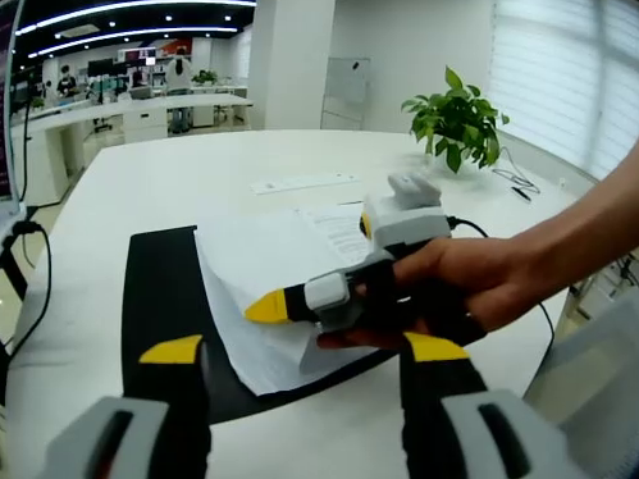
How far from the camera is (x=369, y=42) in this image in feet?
9.071

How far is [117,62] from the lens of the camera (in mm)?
3145

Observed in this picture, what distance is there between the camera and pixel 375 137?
4.092 feet

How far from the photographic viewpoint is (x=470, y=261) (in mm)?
164

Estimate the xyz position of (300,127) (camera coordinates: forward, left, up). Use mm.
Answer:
(2983, 217, 1316)

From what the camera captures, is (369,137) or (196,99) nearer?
(369,137)

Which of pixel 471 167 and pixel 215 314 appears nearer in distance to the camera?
pixel 215 314

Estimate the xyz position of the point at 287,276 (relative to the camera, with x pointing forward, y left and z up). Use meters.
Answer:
(0.347, 0.041, -0.048)

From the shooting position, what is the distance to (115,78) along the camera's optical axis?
330.3 centimetres

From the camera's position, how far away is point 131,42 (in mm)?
4113

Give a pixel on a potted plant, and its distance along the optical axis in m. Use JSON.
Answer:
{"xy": [453, 121], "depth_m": 0.778}

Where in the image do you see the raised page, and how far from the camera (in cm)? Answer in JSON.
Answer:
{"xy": [255, 269], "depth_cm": 35.1}

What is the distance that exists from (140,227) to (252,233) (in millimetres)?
203

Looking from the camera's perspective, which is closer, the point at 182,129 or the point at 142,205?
the point at 142,205

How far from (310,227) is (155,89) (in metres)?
4.607

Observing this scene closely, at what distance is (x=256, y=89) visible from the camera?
8.698ft

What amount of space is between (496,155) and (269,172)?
0.825 metres

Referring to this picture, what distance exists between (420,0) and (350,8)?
1243 mm

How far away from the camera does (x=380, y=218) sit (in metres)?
0.212
